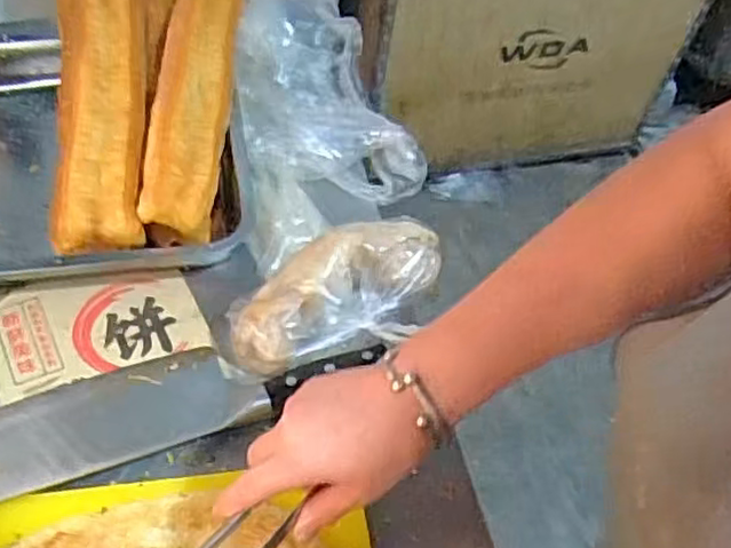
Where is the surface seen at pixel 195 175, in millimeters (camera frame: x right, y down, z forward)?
(-137, -75, 604)

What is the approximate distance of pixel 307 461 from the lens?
0.398 meters

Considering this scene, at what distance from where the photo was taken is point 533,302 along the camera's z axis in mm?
405

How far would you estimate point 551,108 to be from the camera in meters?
1.773

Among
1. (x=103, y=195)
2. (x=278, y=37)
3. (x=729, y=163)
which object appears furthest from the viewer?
(x=278, y=37)

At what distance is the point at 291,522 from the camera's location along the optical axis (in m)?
0.421

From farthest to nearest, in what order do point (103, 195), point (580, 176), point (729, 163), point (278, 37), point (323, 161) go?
point (580, 176)
point (278, 37)
point (323, 161)
point (103, 195)
point (729, 163)

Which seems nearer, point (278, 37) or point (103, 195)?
point (103, 195)

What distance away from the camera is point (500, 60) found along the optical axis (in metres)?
1.618

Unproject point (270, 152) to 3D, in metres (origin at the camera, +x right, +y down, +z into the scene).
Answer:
(-0.087, -0.102, 0.682)

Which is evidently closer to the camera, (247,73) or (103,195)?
(103,195)

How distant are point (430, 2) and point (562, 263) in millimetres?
1170

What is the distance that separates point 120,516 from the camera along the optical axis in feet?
1.545

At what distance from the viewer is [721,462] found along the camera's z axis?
24.5 centimetres

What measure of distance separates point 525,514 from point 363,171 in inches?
37.54

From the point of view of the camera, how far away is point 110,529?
46.5cm

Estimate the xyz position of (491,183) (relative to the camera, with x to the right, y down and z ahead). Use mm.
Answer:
(281, -196, 1863)

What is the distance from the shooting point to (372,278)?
0.596 m

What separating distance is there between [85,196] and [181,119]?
0.333 ft

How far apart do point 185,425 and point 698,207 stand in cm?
34.7

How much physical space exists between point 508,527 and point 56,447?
1.076 metres

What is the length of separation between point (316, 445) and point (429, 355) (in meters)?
0.078
